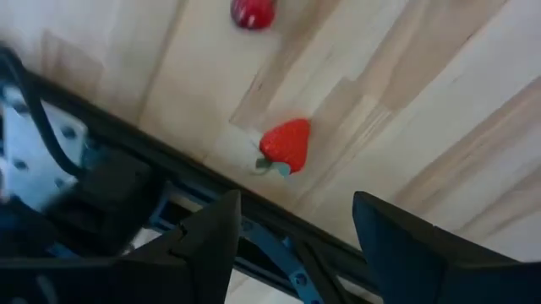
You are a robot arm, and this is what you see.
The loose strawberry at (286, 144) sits 7.2in from the camera.
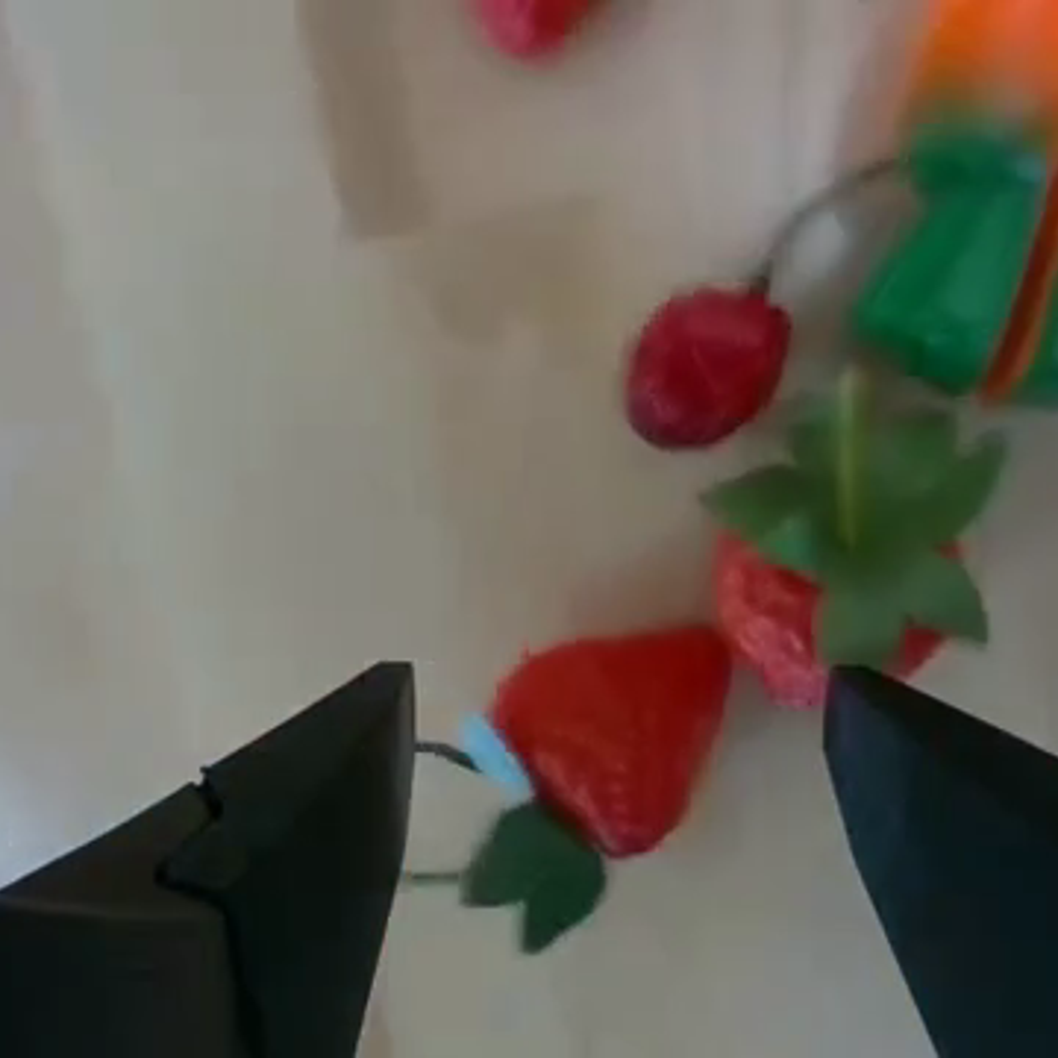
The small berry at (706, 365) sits 5.2in from the camera.
